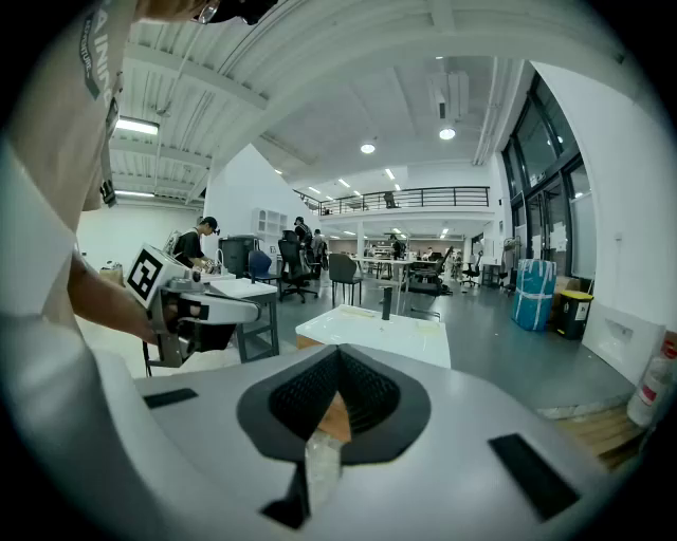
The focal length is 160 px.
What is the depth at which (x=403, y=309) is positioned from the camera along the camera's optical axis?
7.456 feet

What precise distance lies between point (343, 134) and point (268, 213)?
4.557 m

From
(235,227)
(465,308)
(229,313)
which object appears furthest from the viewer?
(235,227)

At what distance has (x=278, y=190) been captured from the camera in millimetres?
4047

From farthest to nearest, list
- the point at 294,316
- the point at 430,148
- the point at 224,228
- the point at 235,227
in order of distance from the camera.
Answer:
the point at 430,148 > the point at 235,227 > the point at 224,228 > the point at 294,316

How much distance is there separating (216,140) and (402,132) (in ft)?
19.521

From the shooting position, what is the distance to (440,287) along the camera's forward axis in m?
1.674

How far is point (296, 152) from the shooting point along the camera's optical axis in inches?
254.43

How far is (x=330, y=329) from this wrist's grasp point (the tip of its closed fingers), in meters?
0.643

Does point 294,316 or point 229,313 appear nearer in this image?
point 229,313

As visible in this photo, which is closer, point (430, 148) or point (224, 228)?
point (224, 228)

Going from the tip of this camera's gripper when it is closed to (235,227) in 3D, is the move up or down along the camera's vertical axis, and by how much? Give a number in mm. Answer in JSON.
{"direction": "up", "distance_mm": 918}

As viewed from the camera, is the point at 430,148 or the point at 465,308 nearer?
the point at 465,308

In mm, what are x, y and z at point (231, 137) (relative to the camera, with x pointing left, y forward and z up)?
(1558, 1657, 1875)

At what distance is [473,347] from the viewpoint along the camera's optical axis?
1181 mm

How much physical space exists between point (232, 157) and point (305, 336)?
294.1 cm

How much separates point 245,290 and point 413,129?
22.629ft

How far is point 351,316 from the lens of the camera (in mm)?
840

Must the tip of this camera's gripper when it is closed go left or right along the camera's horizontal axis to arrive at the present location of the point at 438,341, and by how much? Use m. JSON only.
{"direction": "right", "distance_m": 0.416}

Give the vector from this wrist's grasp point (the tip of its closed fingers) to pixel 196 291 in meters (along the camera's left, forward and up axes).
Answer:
(0.212, 0.089, 0.017)

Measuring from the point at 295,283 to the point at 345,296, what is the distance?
0.979 metres

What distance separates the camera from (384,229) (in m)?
7.107

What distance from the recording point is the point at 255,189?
11.174 ft

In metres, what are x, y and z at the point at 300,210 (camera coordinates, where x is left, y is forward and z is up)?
(1.232, 4.926, 1.836)

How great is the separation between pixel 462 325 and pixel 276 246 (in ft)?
14.065

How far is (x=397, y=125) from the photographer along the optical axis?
4.316 m

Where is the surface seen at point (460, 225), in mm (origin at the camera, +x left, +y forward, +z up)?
(-4956, 5484, 1711)
